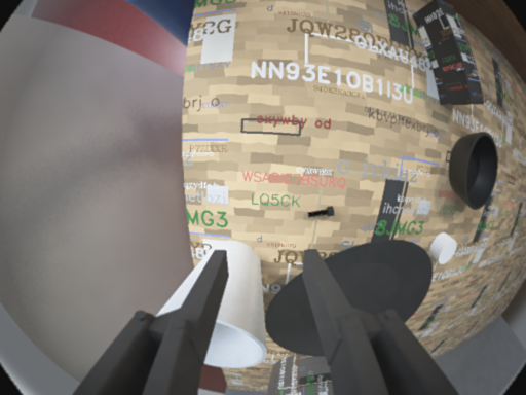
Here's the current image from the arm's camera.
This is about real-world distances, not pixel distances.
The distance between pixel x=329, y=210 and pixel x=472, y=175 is 219 millimeters.
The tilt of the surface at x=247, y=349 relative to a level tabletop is 83 degrees.
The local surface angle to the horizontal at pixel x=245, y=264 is 83 degrees.
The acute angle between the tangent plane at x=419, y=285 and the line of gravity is 62 degrees.
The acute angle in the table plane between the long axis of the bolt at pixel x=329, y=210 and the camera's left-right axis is 10 degrees.
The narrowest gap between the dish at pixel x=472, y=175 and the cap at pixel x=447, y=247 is 48 millimeters.
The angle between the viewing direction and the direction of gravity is 19 degrees.
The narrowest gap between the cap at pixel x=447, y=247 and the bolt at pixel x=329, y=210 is 166 millimeters.
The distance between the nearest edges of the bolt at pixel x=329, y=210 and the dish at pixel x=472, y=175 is 155 millimeters.
